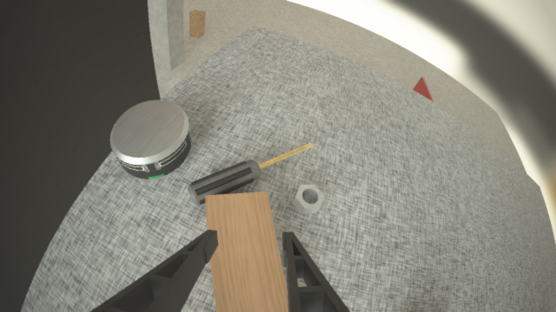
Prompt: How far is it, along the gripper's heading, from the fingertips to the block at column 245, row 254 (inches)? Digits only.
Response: 1.8

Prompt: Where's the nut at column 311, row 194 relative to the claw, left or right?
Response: right

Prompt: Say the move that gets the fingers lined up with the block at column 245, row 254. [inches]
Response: left by 0.4 / down by 1.4

